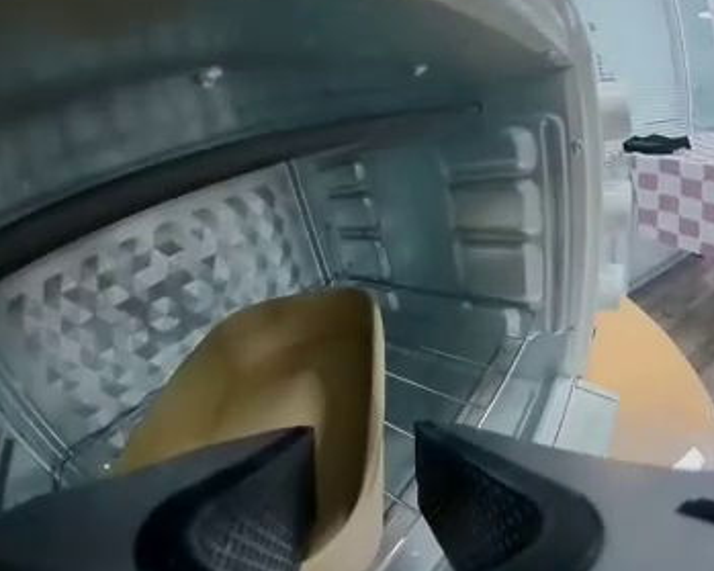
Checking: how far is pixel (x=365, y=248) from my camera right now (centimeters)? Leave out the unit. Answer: 28.6
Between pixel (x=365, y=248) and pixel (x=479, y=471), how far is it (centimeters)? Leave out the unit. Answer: 23.5
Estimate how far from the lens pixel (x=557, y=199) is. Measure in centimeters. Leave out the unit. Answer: 15.4
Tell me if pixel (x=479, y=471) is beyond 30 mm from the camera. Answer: yes
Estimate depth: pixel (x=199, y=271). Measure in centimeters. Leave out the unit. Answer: 23.8
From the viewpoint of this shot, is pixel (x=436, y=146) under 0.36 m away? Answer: yes
